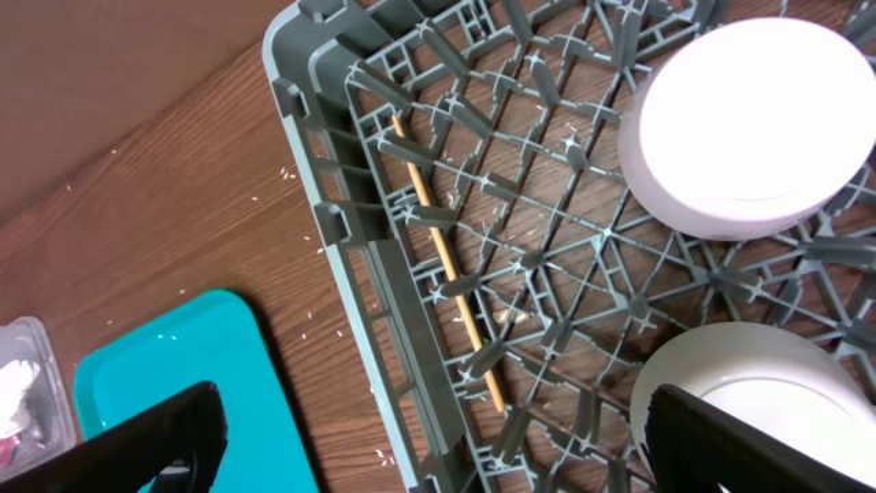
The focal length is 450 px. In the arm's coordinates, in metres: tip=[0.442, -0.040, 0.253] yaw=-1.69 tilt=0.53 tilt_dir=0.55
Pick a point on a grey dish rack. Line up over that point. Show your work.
Grey dish rack: at (579, 306)
Spot straight below the gripper: (551, 287)
Gap right in the image ≈ 0.020 m
Gap up in the image ≈ -0.013 m
Image right, in the arm's axes = (cos(yaw), sin(yaw)) = (cos(-1.69), sin(-1.69)) = (-0.119, -0.993)
Image up, in the arm's axes = (-sin(yaw), cos(yaw)) = (0.993, -0.119)
Move = gap right · image right + gap up · image up = 0.020 · (-0.119, -0.993) + (-0.013) · (0.993, -0.119) = (-0.015, -0.018) m
Target = tip + move = (0.442, -0.040) + (-0.015, -0.018) = (0.427, -0.058) m
Length of the move = √((-0.015)² + (-0.018)²) = 0.023 m
Lined up to begin with (within 0.02 m)? 0.023 ≥ 0.02, so no
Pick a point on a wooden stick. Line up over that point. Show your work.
Wooden stick: at (418, 177)
Spot straight below the gripper: (551, 287)
Gap right in the image ≈ -0.100 m
Gap up in the image ≈ 0.083 m
Image right, in the arm's axes = (cos(yaw), sin(yaw)) = (cos(-1.69), sin(-1.69)) = (-0.119, -0.993)
Image up, in the arm's axes = (-sin(yaw), cos(yaw)) = (0.993, -0.119)
Move = gap right · image right + gap up · image up = -0.100 · (-0.119, -0.993) + 0.083 · (0.993, -0.119) = (0.094, 0.089) m
Target = tip + move = (0.442, -0.040) + (0.094, 0.089) = (0.536, 0.049) m
Length of the move = √(0.094² + 0.089²) = 0.129 m
Lined up to begin with (within 0.02 m)? 0.129 ≥ 0.02, so no
